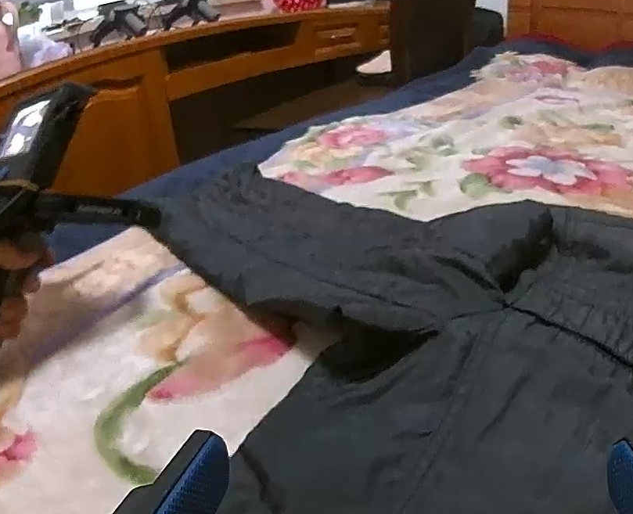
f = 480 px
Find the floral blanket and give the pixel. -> (588,150)
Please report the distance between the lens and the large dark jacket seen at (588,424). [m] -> About 0.190 m.
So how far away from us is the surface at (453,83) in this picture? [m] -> About 1.130 m.
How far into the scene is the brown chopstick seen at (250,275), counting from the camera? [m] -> I don't see a brown chopstick.
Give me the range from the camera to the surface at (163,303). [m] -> About 0.376 m.
